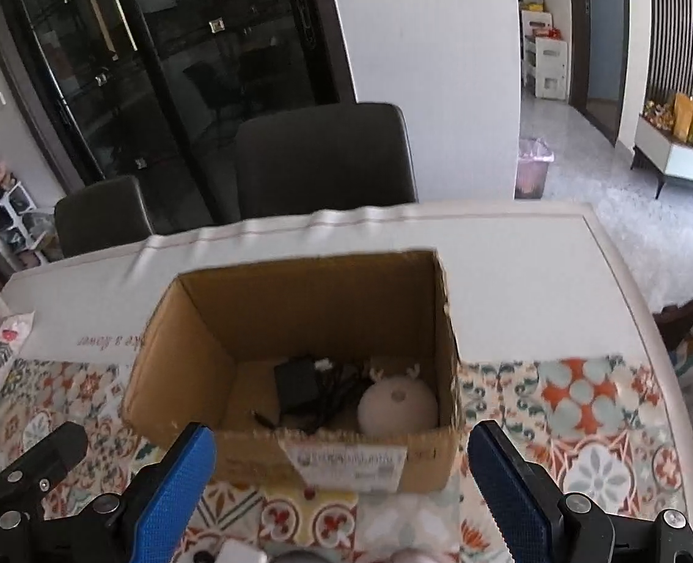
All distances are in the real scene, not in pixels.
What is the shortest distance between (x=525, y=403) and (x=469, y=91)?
3.930 ft

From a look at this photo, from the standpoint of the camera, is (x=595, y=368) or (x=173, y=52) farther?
(x=173, y=52)

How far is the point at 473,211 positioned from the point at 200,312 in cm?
42.2

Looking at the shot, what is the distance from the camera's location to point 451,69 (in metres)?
1.130

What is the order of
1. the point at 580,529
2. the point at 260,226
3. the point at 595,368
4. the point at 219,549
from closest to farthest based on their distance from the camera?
1. the point at 580,529
2. the point at 219,549
3. the point at 595,368
4. the point at 260,226

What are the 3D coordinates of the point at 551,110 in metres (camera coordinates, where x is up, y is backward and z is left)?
(1.524, -2.662, -1.743)

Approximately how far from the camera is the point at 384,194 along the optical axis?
2.410 feet

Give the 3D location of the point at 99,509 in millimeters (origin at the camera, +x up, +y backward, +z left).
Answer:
(-51, -62, 59)

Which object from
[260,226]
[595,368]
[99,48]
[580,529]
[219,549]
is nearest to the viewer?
[580,529]

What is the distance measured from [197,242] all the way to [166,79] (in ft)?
3.771

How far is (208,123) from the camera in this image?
1461mm

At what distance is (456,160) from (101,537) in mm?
1514

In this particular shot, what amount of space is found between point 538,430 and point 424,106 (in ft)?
4.013

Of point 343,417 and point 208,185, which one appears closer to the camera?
point 343,417

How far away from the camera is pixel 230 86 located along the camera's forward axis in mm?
1337

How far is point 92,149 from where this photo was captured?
1587 millimetres

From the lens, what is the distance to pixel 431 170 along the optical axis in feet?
4.681

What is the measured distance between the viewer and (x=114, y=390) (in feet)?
1.420

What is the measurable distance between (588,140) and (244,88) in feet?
7.717

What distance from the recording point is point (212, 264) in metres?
0.581

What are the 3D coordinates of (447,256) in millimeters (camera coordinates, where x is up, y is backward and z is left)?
(35, -497, -136)

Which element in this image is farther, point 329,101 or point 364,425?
point 329,101

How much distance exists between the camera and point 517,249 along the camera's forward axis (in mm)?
482
